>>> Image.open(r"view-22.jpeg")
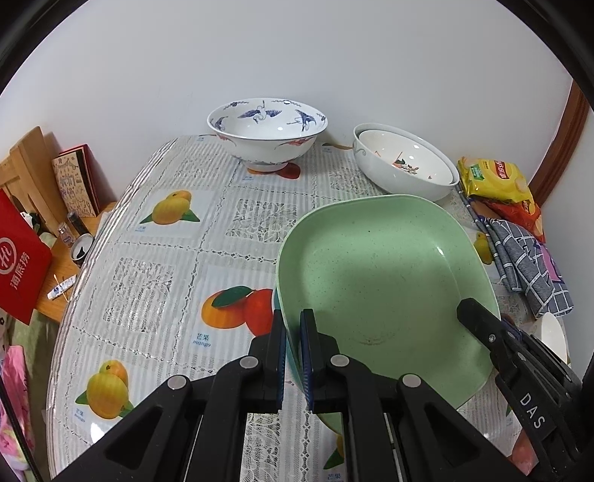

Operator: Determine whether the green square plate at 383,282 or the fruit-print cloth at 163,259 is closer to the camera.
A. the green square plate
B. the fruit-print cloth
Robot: A
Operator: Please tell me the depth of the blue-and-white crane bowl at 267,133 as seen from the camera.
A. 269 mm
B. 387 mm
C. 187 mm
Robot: B
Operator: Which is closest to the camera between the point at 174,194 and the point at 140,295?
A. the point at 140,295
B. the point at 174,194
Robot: A
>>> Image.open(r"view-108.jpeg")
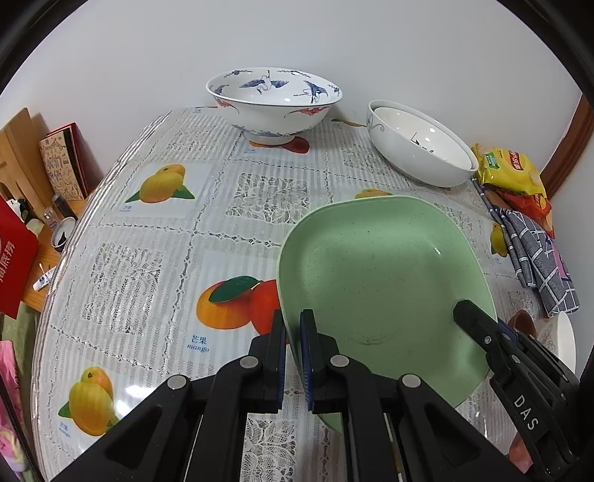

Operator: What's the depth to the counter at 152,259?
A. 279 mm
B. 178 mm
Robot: B
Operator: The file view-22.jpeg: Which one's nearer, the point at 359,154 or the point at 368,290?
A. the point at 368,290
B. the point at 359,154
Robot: A
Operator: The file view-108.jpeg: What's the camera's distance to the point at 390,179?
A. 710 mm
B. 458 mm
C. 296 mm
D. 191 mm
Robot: C
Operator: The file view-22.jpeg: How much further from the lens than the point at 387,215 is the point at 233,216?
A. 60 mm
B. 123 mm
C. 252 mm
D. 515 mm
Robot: B
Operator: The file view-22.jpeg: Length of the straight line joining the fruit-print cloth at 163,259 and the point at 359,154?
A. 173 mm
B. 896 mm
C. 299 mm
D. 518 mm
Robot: C
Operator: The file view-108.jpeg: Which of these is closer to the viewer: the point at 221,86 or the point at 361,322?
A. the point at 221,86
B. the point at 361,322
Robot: B
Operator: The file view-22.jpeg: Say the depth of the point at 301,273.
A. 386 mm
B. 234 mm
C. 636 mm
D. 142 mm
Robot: D
